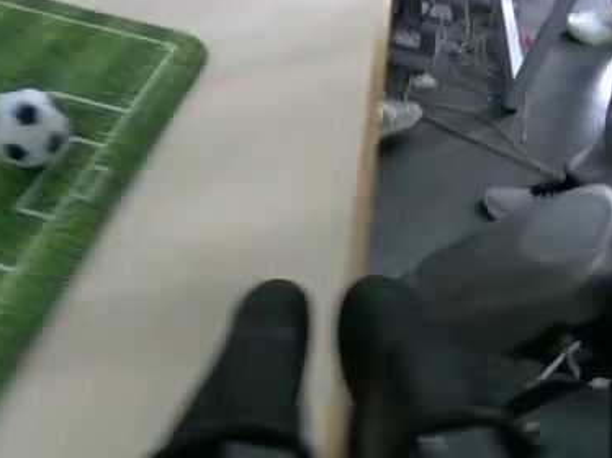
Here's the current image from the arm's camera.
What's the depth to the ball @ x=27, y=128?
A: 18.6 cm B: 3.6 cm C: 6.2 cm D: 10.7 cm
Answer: A: 18.6 cm
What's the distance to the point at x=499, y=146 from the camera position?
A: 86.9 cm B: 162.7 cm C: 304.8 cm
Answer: B: 162.7 cm
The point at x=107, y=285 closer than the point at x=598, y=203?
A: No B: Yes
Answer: B: Yes
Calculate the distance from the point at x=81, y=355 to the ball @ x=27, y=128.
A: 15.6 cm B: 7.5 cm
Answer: B: 7.5 cm
